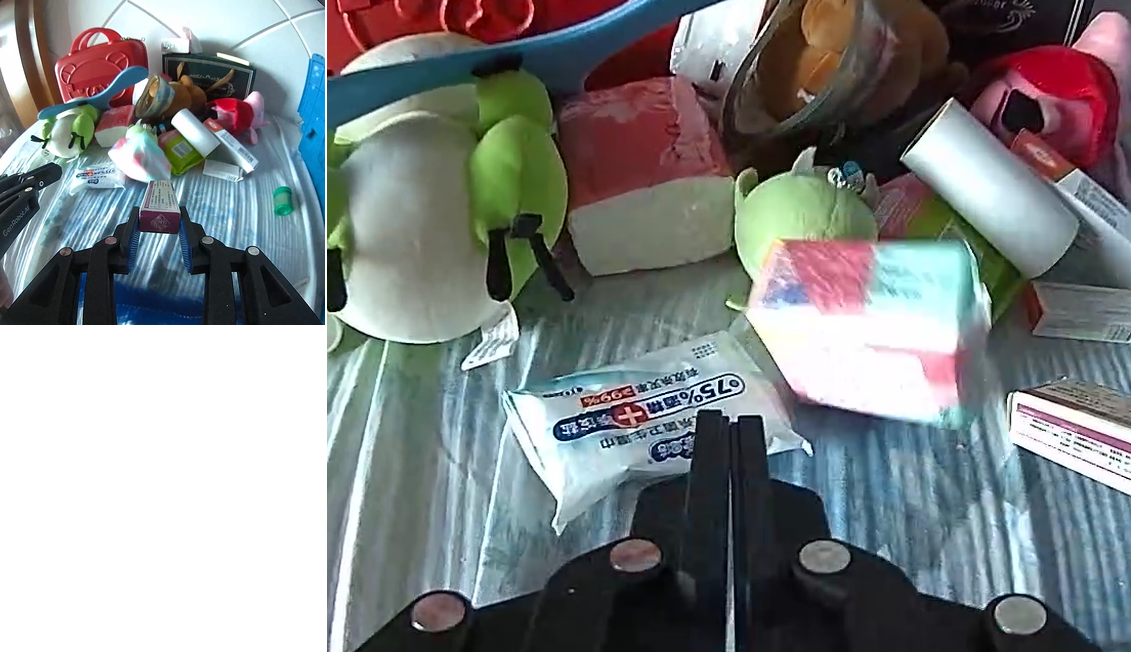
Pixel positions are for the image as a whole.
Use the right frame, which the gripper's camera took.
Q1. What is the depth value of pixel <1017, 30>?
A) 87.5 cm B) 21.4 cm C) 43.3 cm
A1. C

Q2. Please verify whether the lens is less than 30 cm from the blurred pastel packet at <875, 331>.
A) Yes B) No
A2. A

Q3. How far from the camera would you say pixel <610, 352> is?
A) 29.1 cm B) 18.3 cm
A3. A

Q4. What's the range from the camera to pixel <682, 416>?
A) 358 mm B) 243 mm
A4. B

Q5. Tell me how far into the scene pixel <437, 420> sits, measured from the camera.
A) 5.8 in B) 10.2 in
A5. B

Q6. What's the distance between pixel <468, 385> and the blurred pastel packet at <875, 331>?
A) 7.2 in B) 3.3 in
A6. A

